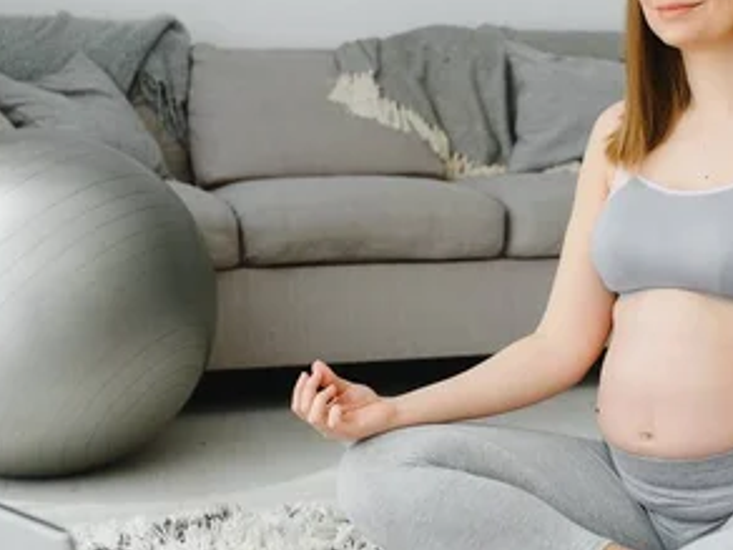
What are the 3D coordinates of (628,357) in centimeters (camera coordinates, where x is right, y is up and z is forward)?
(28, -9, 167)

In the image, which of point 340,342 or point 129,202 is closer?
point 129,202

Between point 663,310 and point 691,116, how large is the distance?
8.9 inches

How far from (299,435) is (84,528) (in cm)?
78

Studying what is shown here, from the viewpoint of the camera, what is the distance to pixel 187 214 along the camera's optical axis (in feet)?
8.63

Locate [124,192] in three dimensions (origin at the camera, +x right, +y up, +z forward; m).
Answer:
(-0.38, 0.13, 2.51)

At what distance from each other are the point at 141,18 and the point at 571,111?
3.47 ft

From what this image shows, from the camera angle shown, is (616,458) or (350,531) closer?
(616,458)

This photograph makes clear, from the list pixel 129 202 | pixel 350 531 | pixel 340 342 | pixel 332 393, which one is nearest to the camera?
pixel 332 393

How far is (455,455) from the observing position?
1684 millimetres

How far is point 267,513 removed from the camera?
2.20 m

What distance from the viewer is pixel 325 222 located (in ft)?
10.1

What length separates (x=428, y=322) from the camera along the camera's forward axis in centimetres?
320

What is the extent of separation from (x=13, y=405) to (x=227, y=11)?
69.3 inches

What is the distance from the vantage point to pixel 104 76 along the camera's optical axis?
3481 millimetres

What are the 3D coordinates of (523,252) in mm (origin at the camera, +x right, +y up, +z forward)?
(324, 47, 3243)

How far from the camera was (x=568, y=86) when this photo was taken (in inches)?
147

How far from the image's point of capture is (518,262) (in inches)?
128

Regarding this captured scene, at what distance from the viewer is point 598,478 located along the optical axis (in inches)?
68.5

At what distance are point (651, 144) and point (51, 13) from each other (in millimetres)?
2328

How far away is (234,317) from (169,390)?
0.53 m

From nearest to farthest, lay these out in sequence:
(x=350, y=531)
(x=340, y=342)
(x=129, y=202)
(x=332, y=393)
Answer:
1. (x=332, y=393)
2. (x=350, y=531)
3. (x=129, y=202)
4. (x=340, y=342)
